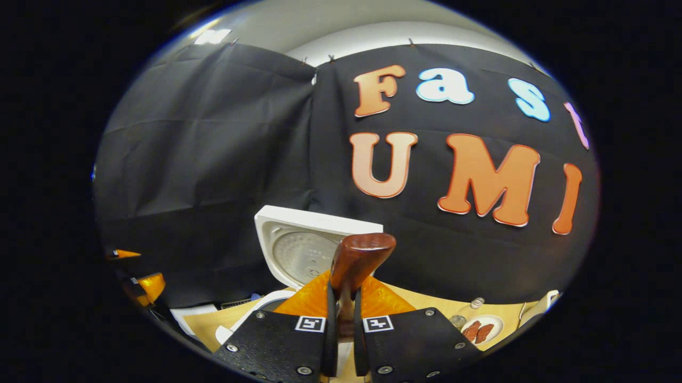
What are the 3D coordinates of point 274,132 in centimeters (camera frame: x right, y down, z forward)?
(-35.3, -37.2, 78.8)

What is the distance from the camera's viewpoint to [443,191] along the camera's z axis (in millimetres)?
542

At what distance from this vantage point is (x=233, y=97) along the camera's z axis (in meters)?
0.597

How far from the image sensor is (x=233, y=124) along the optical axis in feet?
2.098

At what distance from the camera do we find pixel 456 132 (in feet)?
1.569

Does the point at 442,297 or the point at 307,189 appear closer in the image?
the point at 442,297

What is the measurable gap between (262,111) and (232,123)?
0.595 feet

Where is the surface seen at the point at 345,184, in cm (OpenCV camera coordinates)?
(1.9, -6.0, 85.7)

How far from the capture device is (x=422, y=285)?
23.21 inches

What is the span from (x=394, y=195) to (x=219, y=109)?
3.102ft

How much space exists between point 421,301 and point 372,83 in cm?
112.1

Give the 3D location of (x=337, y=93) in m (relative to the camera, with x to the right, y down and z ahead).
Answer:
(-0.027, -0.660, 0.817)

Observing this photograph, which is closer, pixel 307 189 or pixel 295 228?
pixel 295 228

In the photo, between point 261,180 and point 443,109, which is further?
point 261,180

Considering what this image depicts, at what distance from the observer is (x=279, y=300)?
1.062ft

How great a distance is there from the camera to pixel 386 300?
0.088 metres

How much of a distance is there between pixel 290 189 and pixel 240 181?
0.287m

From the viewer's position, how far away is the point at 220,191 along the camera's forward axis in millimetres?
664

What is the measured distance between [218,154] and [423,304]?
3.680ft

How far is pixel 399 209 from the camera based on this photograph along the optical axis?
26.39 inches

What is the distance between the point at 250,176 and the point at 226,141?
240 mm

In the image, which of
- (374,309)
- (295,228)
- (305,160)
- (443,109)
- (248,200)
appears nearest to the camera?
(374,309)

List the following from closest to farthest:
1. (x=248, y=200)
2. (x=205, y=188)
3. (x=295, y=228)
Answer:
(x=295, y=228) → (x=205, y=188) → (x=248, y=200)
